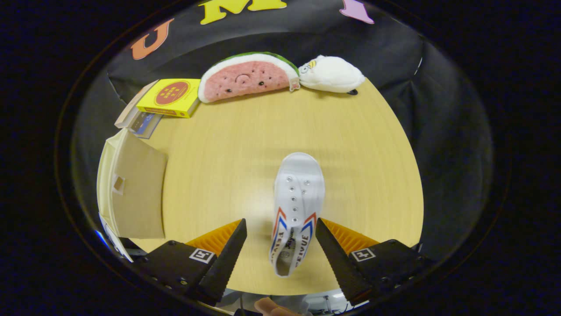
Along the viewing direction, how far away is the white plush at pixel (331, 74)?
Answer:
0.286 metres
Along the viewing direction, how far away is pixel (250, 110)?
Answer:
0.356 metres
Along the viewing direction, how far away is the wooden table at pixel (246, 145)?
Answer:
0.309 metres
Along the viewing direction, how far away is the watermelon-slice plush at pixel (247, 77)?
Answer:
0.294 metres
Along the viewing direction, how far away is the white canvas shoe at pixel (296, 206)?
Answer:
0.188 metres
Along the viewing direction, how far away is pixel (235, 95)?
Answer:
0.345 metres
